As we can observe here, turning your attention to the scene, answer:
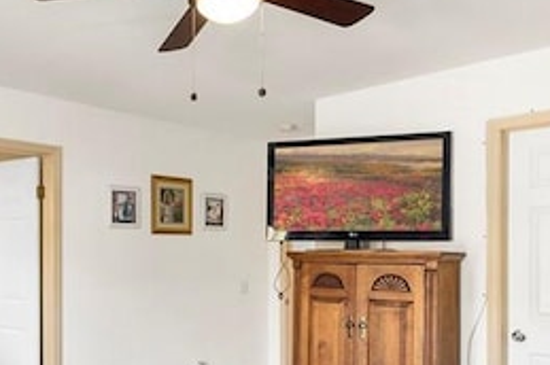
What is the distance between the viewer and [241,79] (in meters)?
3.81

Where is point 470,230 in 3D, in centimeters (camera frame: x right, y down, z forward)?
(103, 29, 378)

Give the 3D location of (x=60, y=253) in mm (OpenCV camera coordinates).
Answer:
(-1435, 471, 3861)

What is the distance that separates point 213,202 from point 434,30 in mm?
2481

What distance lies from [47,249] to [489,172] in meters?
2.67

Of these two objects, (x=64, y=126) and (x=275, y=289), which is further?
(x=275, y=289)

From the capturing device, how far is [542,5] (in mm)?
3030

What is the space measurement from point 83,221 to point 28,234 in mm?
396

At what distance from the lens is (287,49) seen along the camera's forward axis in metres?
3.32

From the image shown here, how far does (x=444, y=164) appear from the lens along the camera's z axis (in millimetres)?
3719

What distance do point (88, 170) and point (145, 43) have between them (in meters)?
1.42

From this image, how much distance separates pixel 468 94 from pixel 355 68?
634 mm

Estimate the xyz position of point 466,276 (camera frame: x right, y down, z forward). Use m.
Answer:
(1.01, 0.55, 3.75)

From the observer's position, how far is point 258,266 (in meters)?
5.67

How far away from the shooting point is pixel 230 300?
17.4 ft

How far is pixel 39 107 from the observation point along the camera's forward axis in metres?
3.84

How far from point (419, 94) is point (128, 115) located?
6.40 ft

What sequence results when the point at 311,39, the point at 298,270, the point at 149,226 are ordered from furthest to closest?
1. the point at 149,226
2. the point at 298,270
3. the point at 311,39

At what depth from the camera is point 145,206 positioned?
15.0 ft

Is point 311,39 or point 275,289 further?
point 275,289

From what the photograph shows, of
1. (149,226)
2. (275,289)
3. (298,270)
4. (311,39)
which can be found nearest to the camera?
(311,39)

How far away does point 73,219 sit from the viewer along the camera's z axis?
3.99m

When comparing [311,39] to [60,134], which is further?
[60,134]
